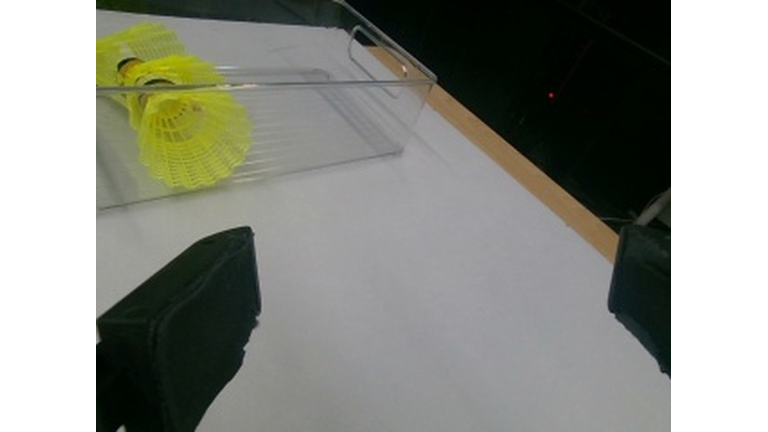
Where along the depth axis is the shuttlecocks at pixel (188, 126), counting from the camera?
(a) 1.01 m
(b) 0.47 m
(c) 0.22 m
(c) 0.22 m
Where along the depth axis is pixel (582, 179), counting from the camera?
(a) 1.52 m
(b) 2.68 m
(a) 1.52 m
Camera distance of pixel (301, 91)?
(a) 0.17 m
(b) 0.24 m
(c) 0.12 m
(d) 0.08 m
(b) 0.24 m
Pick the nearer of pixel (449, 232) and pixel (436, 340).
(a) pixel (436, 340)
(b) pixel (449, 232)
(a) pixel (436, 340)
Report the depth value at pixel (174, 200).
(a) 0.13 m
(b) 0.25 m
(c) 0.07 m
(b) 0.25 m
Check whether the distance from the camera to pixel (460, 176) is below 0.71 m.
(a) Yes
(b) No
(a) Yes
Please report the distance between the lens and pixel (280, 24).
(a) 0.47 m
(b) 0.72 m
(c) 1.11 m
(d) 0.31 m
(a) 0.47 m
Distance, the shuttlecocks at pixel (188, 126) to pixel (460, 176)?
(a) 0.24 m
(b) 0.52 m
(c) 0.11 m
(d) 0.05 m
(a) 0.24 m
